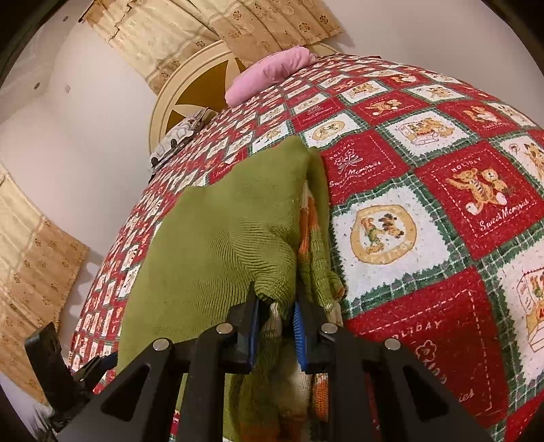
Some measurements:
So how far is pixel x=440, y=290 from the sweater located at x=224, y=245? Answer: 148 mm
So how far away from us is pixel x=306, y=111 in this picture? Answer: 352 mm
Looking at this photo, would you say the sweater located at x=224, y=245 is nearer to the camera than pixel x=294, y=97? True or false? Answer: true
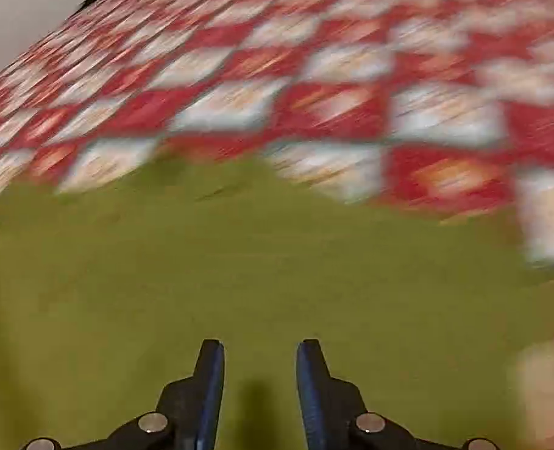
So how far is the sweater located at x=241, y=262 from pixel x=372, y=285? Answer: 67 mm
So how far away from us is the sweater located at x=241, y=262 in this picture? Answer: 191 mm
Looking at this photo, would you say pixel x=266, y=240 is nearer to the camera than pixel x=372, y=285? True or false? Answer: false
